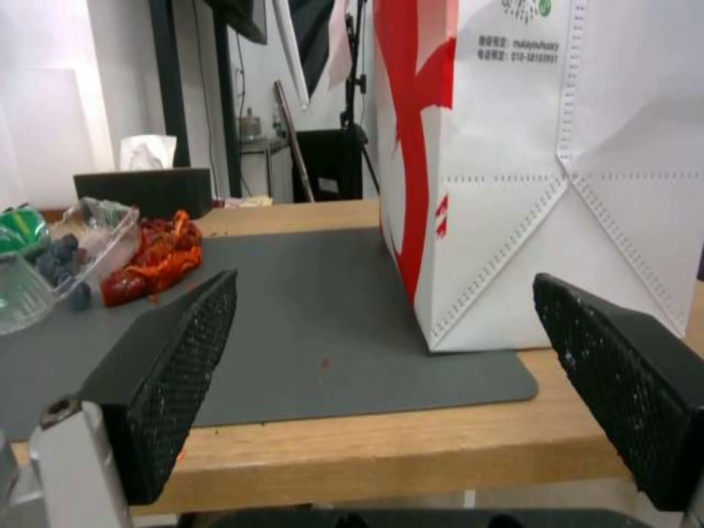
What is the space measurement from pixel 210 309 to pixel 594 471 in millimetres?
201

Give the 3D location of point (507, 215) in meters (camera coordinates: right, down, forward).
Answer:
(0.104, -0.025, 0.239)

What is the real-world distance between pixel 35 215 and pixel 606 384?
0.696 m

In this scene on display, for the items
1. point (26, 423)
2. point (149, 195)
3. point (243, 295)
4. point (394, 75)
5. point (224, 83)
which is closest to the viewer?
point (26, 423)

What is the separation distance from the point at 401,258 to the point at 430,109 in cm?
11.6

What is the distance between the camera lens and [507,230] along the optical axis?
0.241 meters

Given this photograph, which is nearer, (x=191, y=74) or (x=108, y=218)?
(x=108, y=218)

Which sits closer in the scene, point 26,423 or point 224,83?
point 26,423

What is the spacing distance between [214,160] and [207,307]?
4.231 feet

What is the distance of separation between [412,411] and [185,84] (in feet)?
3.484

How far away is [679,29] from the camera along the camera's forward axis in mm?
215

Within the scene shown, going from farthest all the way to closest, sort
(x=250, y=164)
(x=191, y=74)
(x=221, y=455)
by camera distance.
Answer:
1. (x=250, y=164)
2. (x=191, y=74)
3. (x=221, y=455)

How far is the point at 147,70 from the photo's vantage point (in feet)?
3.015

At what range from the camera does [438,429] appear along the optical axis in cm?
19.6

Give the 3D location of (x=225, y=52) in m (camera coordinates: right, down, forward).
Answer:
(-0.468, -0.579, 1.282)

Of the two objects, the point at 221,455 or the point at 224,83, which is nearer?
the point at 221,455

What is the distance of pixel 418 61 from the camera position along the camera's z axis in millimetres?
252

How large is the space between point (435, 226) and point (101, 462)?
0.209m

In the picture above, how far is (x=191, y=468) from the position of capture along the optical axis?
180mm

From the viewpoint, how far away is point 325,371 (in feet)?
0.817

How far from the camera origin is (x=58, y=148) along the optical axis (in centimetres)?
74.9

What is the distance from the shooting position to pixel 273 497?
0.184 meters

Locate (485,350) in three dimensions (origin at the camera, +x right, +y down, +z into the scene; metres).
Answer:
(0.097, 0.048, 0.259)
